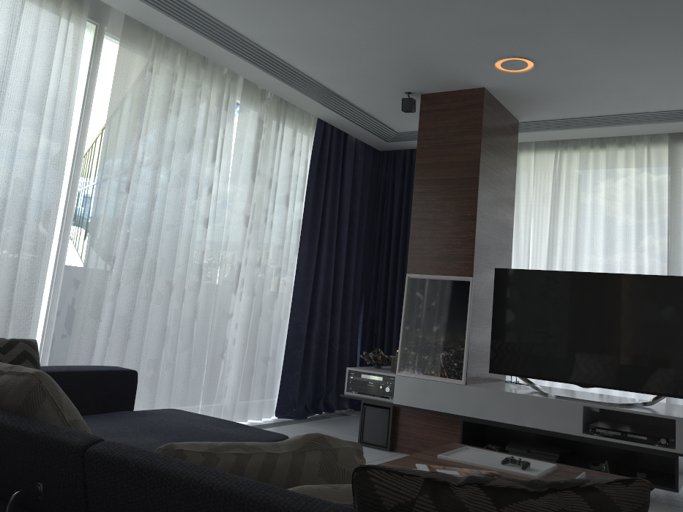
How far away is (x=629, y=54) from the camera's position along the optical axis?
372 centimetres

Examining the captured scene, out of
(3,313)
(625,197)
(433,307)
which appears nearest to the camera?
(3,313)

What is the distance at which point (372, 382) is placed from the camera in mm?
4672

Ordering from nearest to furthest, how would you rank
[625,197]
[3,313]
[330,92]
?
[3,313], [330,92], [625,197]

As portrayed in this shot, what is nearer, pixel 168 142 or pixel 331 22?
pixel 331 22

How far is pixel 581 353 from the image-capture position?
4.07 metres

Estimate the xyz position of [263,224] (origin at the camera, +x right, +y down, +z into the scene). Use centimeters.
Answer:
(-61, -25, 506)

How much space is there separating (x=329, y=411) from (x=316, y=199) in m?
1.91

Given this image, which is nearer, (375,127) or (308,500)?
(308,500)

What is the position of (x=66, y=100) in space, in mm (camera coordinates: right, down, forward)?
(-1577, -893, 3675)

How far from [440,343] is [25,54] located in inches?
120

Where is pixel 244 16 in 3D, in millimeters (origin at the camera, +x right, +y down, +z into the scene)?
(-571, -1414, 3723)

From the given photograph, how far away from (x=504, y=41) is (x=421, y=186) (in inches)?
49.9

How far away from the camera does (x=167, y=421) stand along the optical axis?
302cm

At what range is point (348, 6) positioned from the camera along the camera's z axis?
3.48 meters

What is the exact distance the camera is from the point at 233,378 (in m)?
4.92

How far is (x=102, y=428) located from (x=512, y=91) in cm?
339

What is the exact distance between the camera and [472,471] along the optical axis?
8.06ft

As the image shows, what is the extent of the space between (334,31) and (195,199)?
4.98 ft

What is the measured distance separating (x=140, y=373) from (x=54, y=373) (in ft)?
3.84

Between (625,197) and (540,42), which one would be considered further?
(625,197)

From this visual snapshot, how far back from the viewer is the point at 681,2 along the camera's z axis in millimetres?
3082

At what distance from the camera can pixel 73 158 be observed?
3.83 meters
